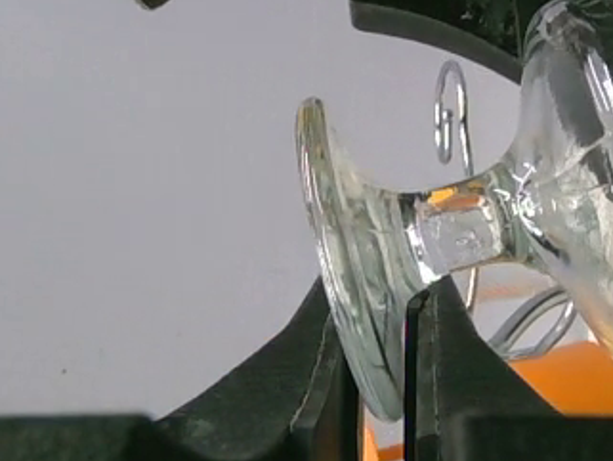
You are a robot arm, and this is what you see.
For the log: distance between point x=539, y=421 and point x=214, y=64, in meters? 0.720
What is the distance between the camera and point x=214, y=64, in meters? 0.727
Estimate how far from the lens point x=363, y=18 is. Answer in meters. 0.175
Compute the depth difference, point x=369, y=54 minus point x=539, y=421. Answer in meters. 0.736
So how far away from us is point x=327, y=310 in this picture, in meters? 0.118
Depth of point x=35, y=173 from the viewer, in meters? 0.668
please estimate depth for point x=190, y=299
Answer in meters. 0.680
